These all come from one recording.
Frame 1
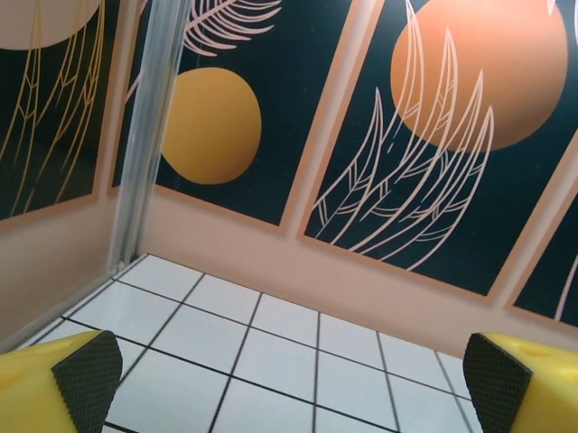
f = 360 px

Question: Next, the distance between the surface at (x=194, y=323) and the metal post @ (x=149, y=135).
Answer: That's roughly 28.5 centimetres.

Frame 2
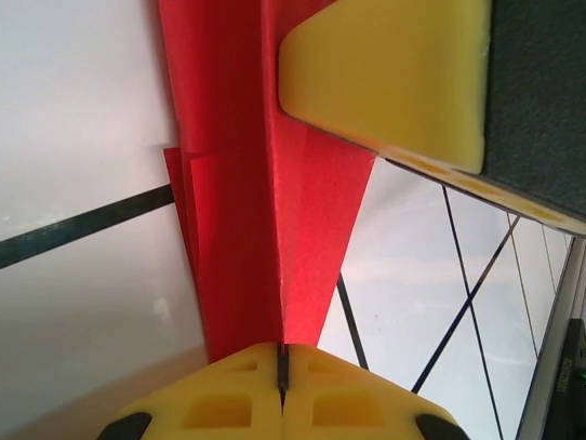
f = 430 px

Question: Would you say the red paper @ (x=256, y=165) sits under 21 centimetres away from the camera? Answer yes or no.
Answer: Yes

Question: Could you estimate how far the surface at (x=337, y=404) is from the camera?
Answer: Roughly 7.2 centimetres.

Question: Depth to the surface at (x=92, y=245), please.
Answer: About 7.5 centimetres.

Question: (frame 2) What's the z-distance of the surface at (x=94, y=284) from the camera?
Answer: 7.4 centimetres, roughly.

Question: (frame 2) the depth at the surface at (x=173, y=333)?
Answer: About 8.6 centimetres.

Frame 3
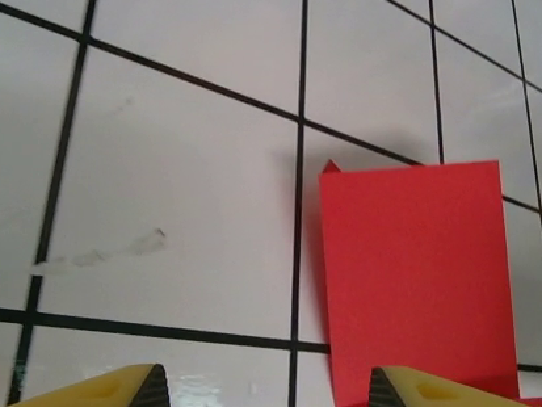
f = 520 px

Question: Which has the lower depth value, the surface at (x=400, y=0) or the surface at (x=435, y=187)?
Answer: The surface at (x=435, y=187) is in front.

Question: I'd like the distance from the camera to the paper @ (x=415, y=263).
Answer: I'd say 22.3 centimetres.

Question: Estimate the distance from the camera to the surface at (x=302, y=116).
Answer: About 24.0 centimetres from the camera.

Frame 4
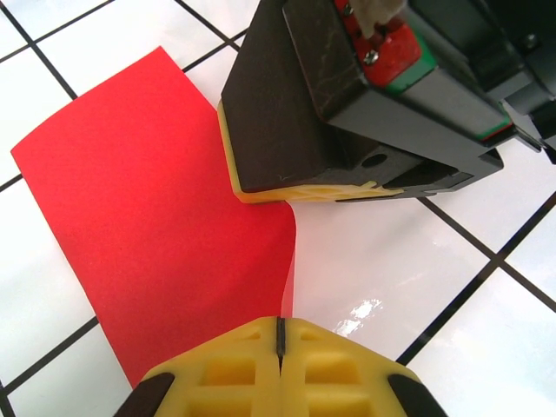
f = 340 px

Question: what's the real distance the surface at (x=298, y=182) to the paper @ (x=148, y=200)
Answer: Roughly 11.3 centimetres.

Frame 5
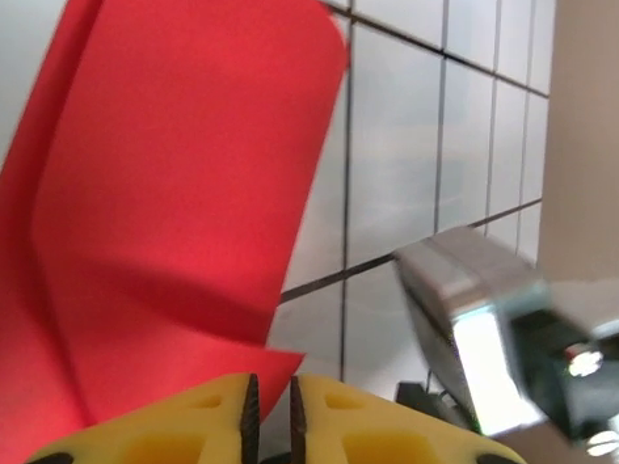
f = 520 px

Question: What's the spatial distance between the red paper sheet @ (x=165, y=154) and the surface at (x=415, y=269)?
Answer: ~7.0 centimetres

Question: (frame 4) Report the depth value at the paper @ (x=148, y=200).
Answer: Around 17.3 centimetres.

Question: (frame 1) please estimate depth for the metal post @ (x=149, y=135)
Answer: The depth is 53.7 centimetres.

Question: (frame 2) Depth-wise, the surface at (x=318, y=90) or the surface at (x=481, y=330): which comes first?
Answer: the surface at (x=318, y=90)

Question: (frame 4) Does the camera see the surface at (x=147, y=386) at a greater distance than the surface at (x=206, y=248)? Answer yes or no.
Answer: No

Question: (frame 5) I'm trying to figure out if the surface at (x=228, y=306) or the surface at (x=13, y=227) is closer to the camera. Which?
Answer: Looks like the surface at (x=13, y=227).

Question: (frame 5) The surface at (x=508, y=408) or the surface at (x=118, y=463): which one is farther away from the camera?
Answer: I'd go with the surface at (x=508, y=408).

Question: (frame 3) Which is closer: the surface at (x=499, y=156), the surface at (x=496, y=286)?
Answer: The surface at (x=496, y=286) is the nearer one.

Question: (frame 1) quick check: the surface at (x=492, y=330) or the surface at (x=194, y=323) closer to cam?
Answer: The surface at (x=194, y=323), I think.

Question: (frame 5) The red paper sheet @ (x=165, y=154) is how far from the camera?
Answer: Somewhere near 12.7 centimetres.

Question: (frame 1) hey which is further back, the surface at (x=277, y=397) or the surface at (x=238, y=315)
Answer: The surface at (x=238, y=315), it's more distant.

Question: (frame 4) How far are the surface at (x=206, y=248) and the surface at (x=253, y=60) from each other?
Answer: Estimated: 9.0 centimetres.

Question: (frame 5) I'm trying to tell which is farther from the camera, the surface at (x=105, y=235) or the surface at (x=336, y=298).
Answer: That's the surface at (x=336, y=298).

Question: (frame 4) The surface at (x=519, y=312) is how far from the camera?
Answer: Looks like 14.3 centimetres.

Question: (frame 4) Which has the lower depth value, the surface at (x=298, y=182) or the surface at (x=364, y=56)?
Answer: The surface at (x=364, y=56) is closer.

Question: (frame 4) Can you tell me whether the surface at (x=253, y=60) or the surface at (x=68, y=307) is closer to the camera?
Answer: The surface at (x=253, y=60) is nearer the lens.

